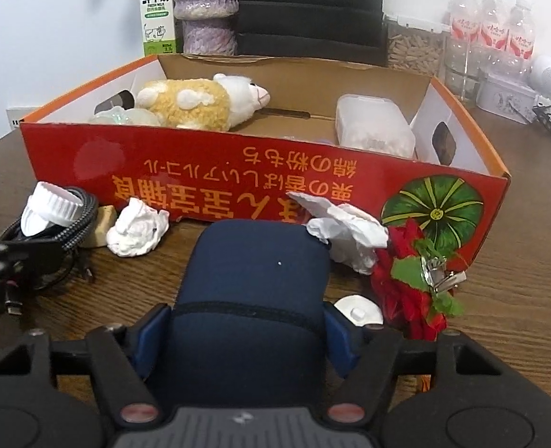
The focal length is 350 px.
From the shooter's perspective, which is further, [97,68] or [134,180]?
[97,68]

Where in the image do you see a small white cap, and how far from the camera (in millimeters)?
(360, 311), 168 millimeters

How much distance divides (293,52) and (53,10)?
750mm

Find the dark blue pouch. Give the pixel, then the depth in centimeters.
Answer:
(256, 287), 13.3 centimeters

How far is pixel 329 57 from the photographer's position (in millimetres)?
558

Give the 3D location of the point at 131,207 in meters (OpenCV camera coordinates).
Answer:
(-0.089, -0.010, 0.206)

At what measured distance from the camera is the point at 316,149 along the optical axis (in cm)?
17.3

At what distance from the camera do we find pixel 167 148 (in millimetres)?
191

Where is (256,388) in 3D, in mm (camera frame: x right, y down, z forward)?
(-5, 54, 107)

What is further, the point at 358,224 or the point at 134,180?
the point at 134,180

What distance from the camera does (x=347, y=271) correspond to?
0.664 ft

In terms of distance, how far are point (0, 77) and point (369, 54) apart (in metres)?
1.243

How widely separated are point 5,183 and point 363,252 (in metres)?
0.335

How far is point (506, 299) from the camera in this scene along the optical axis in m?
0.187

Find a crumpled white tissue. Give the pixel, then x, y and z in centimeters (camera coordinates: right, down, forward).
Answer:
[348,233], at (3.5, 0.4, 16.5)

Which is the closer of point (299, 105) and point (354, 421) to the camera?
point (354, 421)

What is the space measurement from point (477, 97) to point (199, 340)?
595mm

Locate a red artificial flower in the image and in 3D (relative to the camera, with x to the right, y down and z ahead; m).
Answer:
[407, 291], at (0.059, 0.030, 0.148)

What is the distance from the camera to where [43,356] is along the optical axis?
6.7cm

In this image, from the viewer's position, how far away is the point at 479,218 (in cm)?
17.5

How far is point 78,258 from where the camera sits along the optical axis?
0.630 feet

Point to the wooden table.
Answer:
(528, 287)

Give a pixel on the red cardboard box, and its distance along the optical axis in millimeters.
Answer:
(244, 183), 196 millimeters
